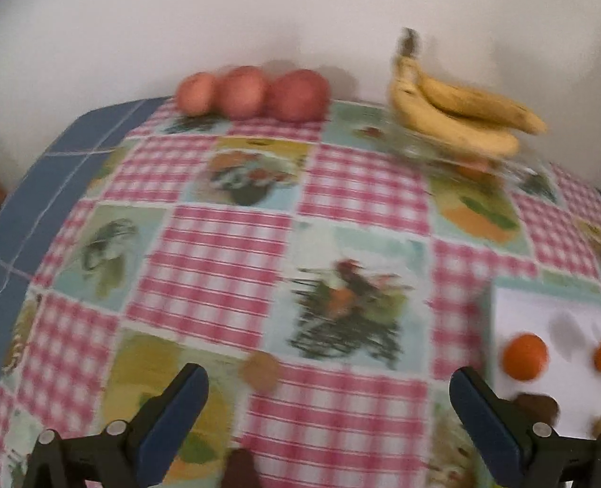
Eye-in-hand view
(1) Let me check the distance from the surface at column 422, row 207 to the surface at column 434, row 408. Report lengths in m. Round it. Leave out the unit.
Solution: 0.18
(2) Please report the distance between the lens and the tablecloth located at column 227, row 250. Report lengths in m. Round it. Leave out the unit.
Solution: 0.24
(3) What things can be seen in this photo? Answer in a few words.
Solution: table, patterned tablecloth, fruit, bowl, tray, gripper
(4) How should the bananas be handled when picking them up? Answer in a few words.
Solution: gently, to avoid bruising them
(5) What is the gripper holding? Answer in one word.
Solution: nothing
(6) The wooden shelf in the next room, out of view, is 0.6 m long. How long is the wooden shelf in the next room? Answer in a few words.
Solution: 0.6 m
